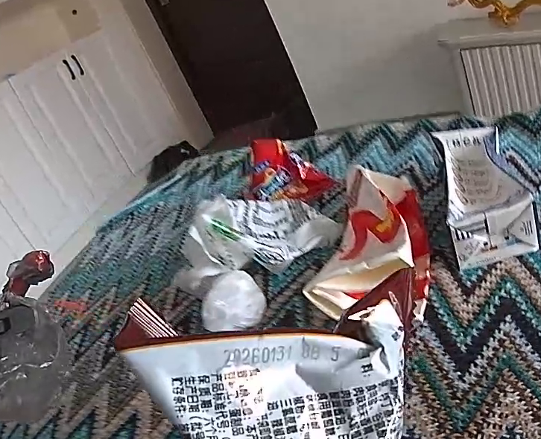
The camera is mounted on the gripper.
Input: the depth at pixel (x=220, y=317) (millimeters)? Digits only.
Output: 260
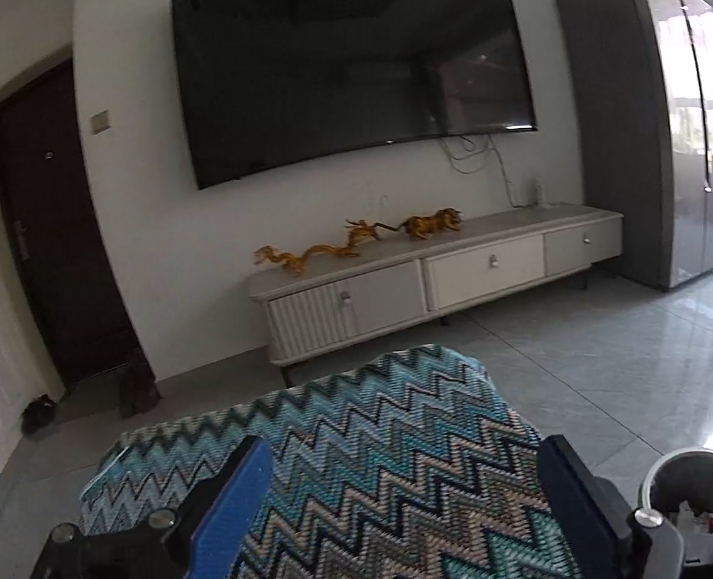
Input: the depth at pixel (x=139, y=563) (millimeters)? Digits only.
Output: 55
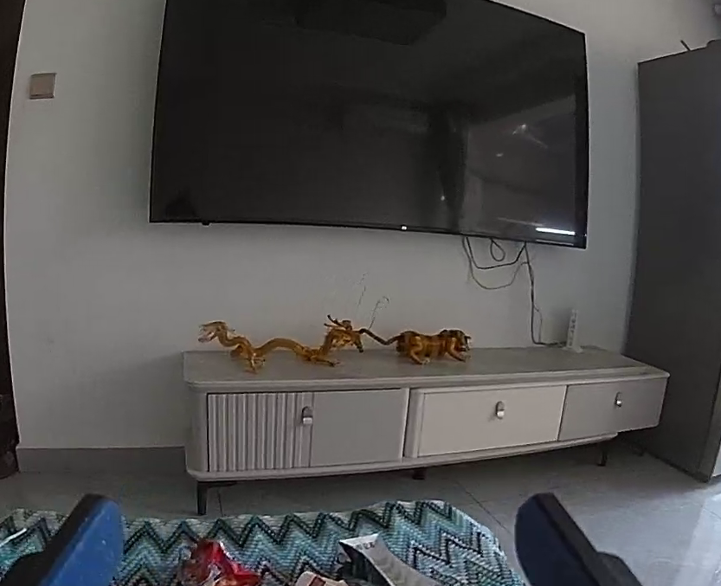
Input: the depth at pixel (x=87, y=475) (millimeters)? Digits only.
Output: 1503
